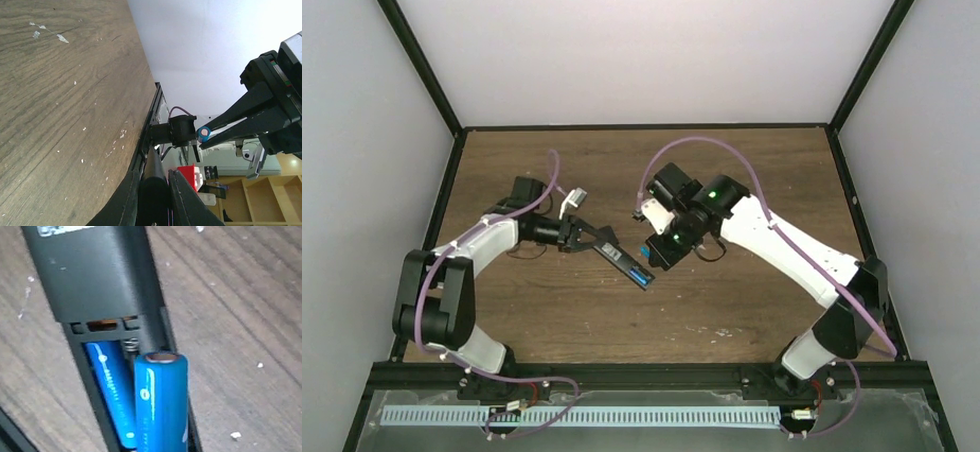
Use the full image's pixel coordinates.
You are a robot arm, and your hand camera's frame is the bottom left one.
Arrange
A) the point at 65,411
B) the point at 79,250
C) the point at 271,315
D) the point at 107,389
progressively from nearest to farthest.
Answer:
the point at 79,250, the point at 107,389, the point at 271,315, the point at 65,411

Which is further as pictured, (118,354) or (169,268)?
(169,268)

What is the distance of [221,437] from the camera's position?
0.919 feet

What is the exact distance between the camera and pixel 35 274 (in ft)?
1.027

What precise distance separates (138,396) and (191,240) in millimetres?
209

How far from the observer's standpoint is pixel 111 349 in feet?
0.453

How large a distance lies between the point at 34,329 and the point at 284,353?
17.8cm

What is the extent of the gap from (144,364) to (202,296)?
20.3 cm

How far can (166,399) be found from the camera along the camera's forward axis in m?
0.079

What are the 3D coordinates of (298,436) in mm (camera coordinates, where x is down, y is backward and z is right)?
(62, -264, 94)

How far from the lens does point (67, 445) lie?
0.319 meters

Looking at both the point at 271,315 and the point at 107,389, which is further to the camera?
the point at 271,315

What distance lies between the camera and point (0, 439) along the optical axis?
337mm

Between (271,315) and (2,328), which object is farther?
(2,328)

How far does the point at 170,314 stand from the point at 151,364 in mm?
207

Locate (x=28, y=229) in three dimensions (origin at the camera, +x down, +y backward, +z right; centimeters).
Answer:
(-3.1, -12.6, -3.5)

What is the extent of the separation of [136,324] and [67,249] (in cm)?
2.9

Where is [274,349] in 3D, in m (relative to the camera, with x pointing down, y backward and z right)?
(0.007, -0.264, 0.077)

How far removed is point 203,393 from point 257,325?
5.7 centimetres

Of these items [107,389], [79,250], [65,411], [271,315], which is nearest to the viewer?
[79,250]

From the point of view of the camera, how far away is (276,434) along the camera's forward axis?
26.8cm

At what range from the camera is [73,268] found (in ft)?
0.411

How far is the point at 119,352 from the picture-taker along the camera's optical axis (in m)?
0.139
